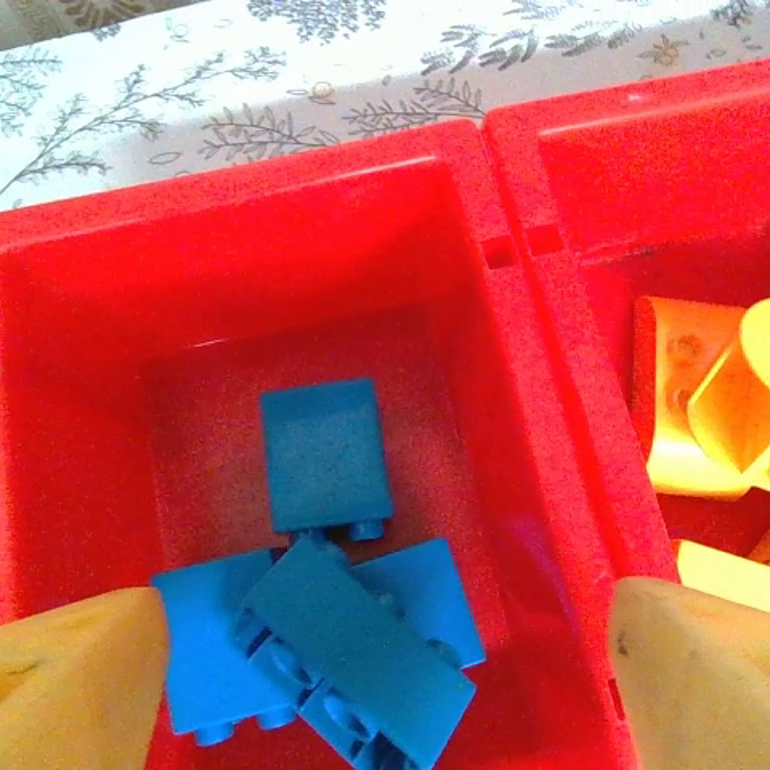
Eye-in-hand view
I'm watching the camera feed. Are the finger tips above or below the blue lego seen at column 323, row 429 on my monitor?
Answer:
The finger tips appear below the blue lego seen at column 323, row 429 in the shot.
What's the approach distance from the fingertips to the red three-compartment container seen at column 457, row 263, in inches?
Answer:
The red three-compartment container seen at column 457, row 263 is 3.1 inches ahead.
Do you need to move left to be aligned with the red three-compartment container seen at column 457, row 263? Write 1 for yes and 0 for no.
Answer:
0
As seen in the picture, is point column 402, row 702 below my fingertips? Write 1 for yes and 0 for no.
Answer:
1.
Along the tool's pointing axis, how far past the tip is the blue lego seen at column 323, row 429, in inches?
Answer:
Approx. 3.0 inches.
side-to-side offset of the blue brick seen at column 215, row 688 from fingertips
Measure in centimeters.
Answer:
Something like 4.1 centimeters left.
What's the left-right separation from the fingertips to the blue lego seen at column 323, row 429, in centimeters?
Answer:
Estimate: 1.6 centimeters left.
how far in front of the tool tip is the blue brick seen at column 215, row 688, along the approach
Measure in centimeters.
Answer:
The blue brick seen at column 215, row 688: 3.5 centimeters.
